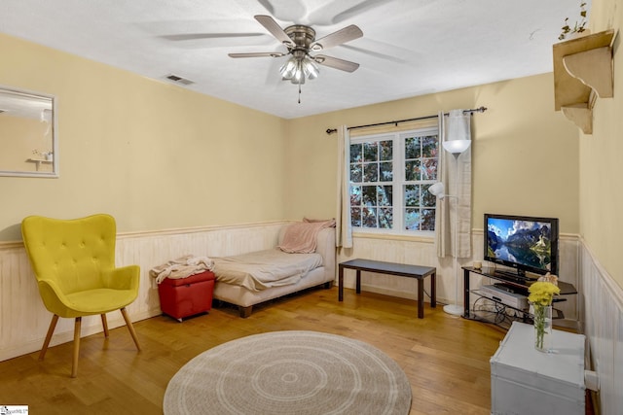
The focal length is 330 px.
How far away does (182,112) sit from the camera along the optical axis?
4.02 meters

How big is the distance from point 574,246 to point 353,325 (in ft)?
7.62

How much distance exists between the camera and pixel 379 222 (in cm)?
471

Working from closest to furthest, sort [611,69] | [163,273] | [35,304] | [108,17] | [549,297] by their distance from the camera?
[611,69], [549,297], [108,17], [35,304], [163,273]

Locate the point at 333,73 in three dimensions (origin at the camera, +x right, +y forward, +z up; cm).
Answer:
(23, 353, 142)

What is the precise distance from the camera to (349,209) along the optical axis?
4.81 m

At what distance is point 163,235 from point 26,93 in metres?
1.77

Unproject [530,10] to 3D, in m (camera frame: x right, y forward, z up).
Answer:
(1.54, 2.34, 1.39)

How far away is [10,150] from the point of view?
2723 millimetres

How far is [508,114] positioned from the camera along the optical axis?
364cm

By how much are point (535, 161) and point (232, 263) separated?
352cm

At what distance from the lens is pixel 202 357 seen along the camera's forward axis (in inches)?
105

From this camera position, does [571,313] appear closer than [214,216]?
Yes

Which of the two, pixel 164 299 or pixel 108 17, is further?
pixel 164 299

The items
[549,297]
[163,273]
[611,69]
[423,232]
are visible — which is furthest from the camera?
[423,232]

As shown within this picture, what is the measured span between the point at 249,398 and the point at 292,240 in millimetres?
2923

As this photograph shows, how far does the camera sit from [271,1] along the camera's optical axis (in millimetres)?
2264

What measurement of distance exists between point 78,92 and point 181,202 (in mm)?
1487

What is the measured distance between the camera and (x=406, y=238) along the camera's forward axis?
435 centimetres

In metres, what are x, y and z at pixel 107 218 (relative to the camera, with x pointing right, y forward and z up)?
(-1.93, 3.15, -0.10)

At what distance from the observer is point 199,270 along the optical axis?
3693 millimetres

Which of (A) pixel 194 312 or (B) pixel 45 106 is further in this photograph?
(A) pixel 194 312

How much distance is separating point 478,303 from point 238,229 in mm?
3184
